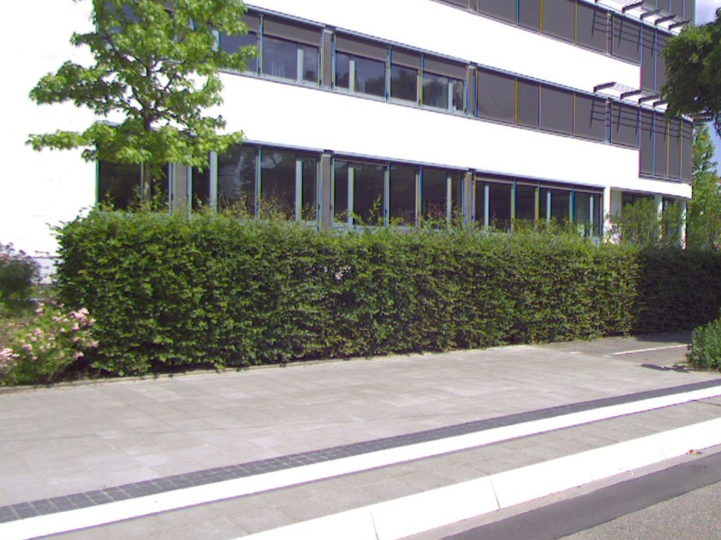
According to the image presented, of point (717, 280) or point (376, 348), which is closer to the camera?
point (376, 348)

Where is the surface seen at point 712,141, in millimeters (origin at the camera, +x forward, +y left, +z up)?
(34411, -16676, 5830)

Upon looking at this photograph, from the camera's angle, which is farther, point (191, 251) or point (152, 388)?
point (191, 251)

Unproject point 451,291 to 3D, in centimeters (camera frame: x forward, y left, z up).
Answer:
(1128, -138, -31)

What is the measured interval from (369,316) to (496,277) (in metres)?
2.49

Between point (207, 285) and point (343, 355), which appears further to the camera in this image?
point (343, 355)

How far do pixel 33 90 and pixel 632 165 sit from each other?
2251 centimetres

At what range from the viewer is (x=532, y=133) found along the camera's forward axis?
2402cm

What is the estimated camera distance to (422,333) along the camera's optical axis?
11101mm

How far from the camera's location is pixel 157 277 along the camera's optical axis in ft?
28.5

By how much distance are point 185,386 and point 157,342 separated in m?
1.17

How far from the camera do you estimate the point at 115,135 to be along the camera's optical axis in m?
9.63

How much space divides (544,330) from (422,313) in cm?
273

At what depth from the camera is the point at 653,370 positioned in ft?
31.1

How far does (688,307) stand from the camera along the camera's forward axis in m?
15.4

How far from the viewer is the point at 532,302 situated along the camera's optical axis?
1253 cm

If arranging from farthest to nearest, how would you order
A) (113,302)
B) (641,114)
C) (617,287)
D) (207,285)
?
(641,114)
(617,287)
(207,285)
(113,302)

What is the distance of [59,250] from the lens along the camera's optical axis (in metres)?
8.32

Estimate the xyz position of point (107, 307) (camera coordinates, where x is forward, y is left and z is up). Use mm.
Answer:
(8470, 2752, -394)

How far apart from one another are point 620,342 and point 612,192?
16.4 metres

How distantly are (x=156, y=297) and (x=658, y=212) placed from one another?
64.5 feet

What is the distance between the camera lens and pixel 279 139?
1866cm

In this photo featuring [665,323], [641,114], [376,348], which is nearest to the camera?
[376,348]
